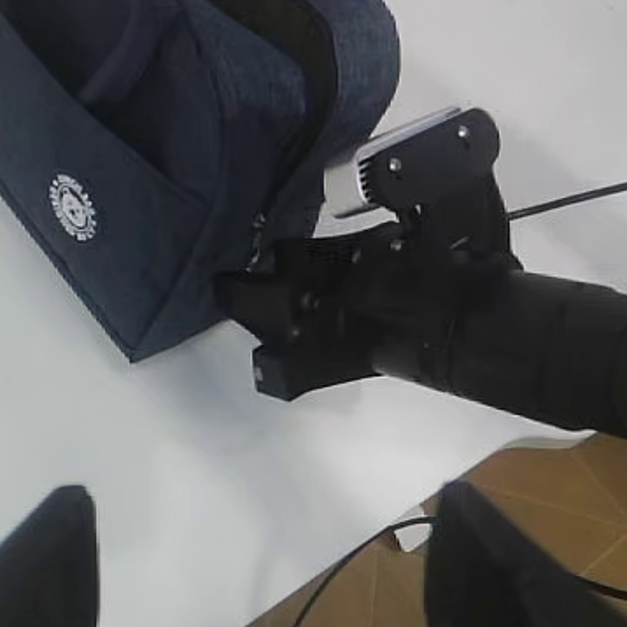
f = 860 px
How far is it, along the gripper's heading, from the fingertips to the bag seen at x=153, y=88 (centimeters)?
26.5

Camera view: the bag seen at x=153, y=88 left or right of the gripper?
left

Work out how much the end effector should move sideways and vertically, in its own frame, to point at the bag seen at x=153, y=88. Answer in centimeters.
left: 4.4, then up: 3.3

